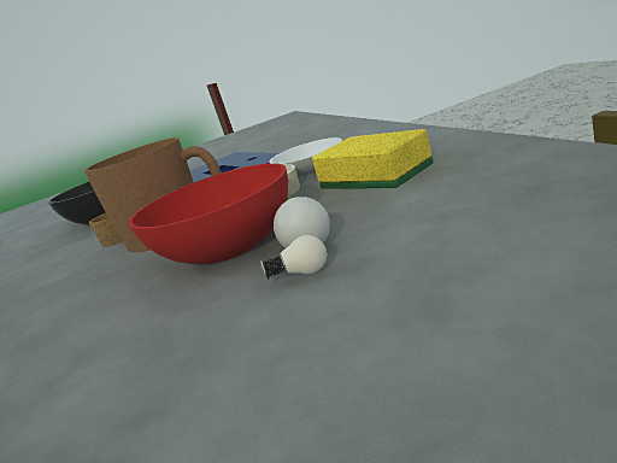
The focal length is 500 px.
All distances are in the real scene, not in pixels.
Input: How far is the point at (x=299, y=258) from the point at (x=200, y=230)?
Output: 8.0 cm.
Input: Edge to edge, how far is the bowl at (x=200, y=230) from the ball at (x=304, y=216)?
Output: 1.0 cm.
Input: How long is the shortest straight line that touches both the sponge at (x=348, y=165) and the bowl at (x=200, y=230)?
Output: 6.0 cm.
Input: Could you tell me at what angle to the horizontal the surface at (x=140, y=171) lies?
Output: 88°.
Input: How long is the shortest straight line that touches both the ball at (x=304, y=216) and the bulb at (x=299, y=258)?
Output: 0.6 cm.
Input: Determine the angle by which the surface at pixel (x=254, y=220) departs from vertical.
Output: 24°.
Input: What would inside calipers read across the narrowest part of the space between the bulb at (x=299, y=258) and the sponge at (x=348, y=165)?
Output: 13.0 cm.
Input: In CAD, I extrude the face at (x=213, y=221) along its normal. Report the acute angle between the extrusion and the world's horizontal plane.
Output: 8°.
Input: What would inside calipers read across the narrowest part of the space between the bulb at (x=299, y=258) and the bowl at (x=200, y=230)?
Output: 4.3 cm.
